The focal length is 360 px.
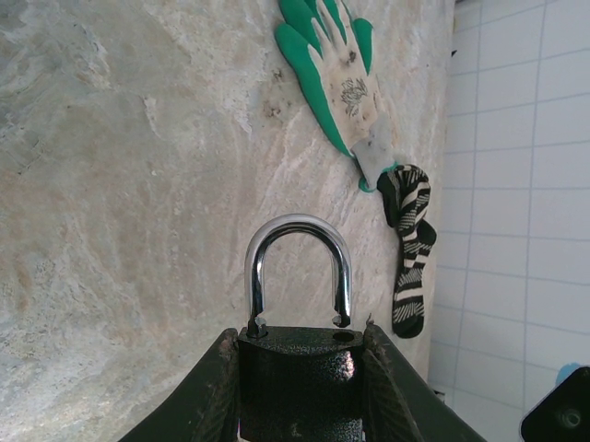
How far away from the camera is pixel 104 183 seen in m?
0.21

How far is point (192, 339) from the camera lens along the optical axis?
257 mm

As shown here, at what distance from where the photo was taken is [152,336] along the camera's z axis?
235 millimetres

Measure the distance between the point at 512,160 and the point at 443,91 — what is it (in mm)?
163

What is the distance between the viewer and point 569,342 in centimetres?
52.6

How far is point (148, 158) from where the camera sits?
0.23 meters

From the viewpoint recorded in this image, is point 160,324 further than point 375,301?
No

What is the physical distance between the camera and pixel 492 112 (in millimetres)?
623

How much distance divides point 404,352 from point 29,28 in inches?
20.50

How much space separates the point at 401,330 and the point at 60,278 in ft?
1.34

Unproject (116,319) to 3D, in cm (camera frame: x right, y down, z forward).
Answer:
(-10.8, 5.9, 21.8)

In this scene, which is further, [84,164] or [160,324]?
[160,324]

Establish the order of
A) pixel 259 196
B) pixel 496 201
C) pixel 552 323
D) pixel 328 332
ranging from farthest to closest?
pixel 496 201 → pixel 552 323 → pixel 259 196 → pixel 328 332

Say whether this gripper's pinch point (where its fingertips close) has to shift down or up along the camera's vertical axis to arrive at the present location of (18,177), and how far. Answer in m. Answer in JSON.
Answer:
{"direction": "up", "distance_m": 0.056}

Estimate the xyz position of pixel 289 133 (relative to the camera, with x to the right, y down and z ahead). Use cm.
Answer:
(-0.4, -8.0, 32.3)

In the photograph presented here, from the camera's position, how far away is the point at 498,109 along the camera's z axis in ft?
2.03

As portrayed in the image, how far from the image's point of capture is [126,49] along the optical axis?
21.6 cm

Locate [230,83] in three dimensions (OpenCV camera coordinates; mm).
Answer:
(-48, -106, 273)

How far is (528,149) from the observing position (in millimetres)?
582

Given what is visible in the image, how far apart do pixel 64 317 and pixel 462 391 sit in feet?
2.09

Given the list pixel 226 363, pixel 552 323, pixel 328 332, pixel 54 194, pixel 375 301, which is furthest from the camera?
pixel 552 323

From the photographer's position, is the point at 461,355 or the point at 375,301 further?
the point at 461,355

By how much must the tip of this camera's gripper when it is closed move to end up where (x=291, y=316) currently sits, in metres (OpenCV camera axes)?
(-0.003, 0.053, 0.237)

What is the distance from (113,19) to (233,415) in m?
0.23

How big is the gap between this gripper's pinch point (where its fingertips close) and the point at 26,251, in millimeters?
166

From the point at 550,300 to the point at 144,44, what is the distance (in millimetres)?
626

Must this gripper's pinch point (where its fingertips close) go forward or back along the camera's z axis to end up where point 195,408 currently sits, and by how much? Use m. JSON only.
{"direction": "back", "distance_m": 0.036}
